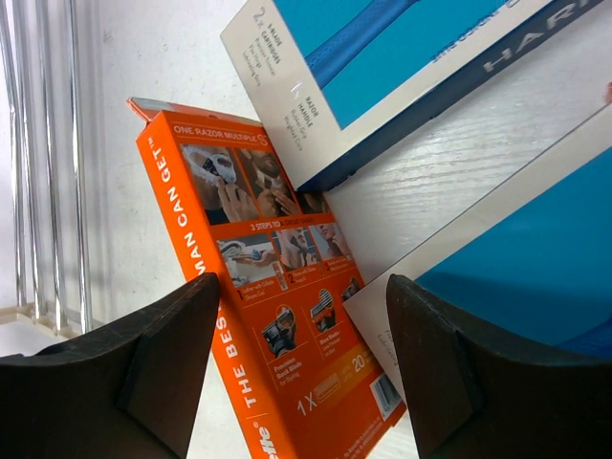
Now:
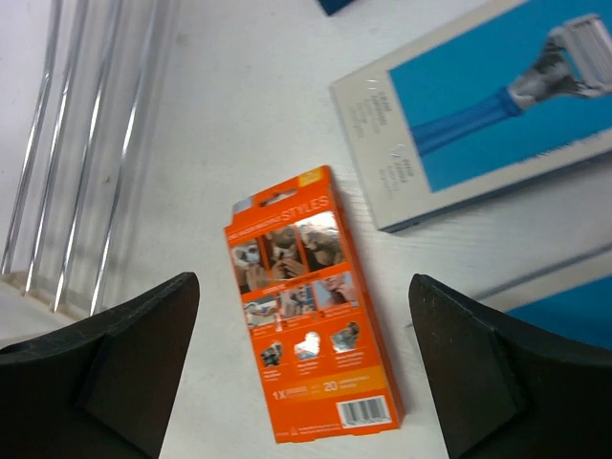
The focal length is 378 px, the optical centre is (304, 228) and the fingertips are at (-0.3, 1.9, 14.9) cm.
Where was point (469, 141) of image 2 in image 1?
[371, 51]
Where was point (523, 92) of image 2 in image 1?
out of view
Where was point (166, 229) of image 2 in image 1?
[134, 236]
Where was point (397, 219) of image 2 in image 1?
[310, 174]
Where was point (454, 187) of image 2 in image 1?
[364, 117]
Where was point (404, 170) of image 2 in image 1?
[307, 111]
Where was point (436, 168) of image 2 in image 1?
[341, 99]
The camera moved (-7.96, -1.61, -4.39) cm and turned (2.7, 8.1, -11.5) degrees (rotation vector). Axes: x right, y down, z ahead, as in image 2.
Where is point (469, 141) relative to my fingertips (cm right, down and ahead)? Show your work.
Match in image 1: (371, 51)
Lens distortion: small
Without the rotation = (371, 51) rotated by (-2.7, -8.1, 11.5) degrees = (347, 86)
Disparity in x = 347 - 469 = -122 px
Pixels from centre = 347 - 304 = 43 px
Depth = (focal length * move right - pixels from centre * move ahead) / disparity = (378 * (-7.96) - 43 * (-4.39)) / (-122) = (-3008.88 - (-188.77)) / (-122) = -2820.11 / (-122) = 23.1 cm
Right of the camera = (x - centre x) * depth / focal length = (469 - 304) * 23.1 / 378 = 10.1 cm
Down from the camera = (y - centre y) * depth / focal length = (141 - 228) * 23.1 / 378 = -5.3 cm
Offset = (right, down, depth) - fingertips = (10.1, -5.3, 23.1) - (-0.3, 1.9, 14.9) = (10.4, -7.2, 8.2) cm
Is that point where the fingertips would close? no
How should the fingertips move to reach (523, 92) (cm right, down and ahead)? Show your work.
Match in image 1: out of view, so can't triangulate
Depth by eye: about 21.8 cm
Right of the camera: about 12.8 cm
Down from the camera: about -8.0 cm
Offset = (right, down, depth) - fingertips = (12.8, -8.0, 21.8) - (-0.3, 1.9, 14.9) = (13.1, -9.9, 6.9) cm
Is that point where the fingertips would close? no
